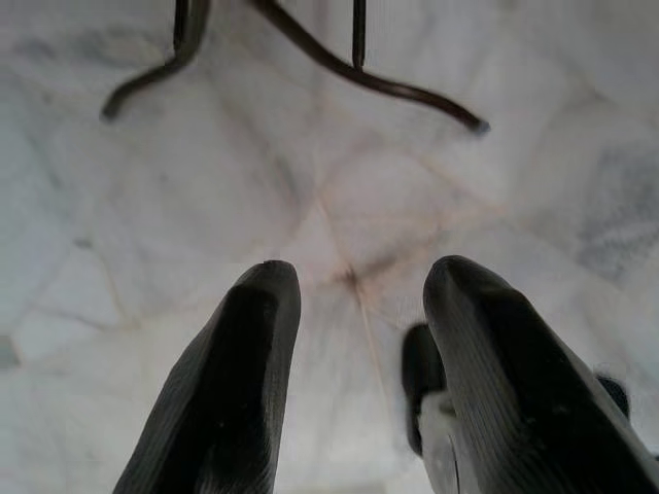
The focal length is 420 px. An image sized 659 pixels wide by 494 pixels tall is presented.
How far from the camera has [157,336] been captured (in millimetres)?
697

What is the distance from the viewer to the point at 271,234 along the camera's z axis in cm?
69.7

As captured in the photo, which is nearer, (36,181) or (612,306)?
(612,306)

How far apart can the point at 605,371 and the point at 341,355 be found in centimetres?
40.4

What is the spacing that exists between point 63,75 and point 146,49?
0.595 ft

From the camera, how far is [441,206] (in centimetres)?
67.4

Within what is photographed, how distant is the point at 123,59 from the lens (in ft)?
2.76

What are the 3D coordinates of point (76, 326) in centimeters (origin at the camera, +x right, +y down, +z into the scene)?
(-44.7, 13.7, 72.2)

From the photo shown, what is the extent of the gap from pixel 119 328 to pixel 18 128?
19.44 inches

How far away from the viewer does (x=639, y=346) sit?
0.63 m

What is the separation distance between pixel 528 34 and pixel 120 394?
1.00m

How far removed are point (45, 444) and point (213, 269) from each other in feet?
1.36

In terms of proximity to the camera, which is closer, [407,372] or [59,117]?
[407,372]

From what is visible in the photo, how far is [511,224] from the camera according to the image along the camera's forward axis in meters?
0.66

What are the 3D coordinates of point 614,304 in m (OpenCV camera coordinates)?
(0.432, 0.086, 0.638)

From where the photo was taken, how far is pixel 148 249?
0.73 m

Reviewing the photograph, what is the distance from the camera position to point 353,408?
647 mm

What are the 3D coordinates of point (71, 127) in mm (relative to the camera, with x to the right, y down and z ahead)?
(-528, -245, 835)

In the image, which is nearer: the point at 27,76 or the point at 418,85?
the point at 418,85

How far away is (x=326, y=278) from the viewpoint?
67.6cm

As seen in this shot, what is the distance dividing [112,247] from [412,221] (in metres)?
0.53
